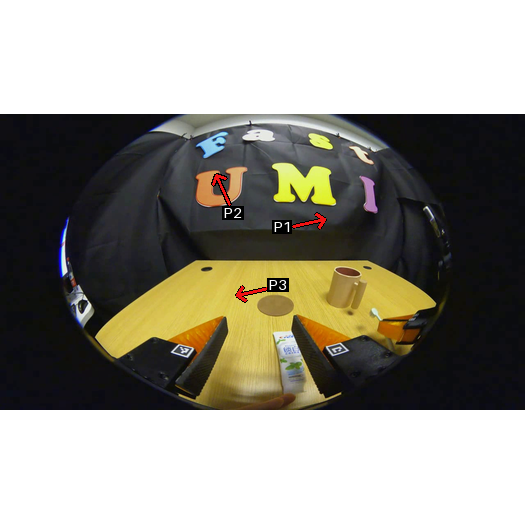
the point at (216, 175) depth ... 20 inches.
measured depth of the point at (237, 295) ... 13 inches.
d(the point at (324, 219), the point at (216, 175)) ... 25 inches.
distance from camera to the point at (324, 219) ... 23 inches.
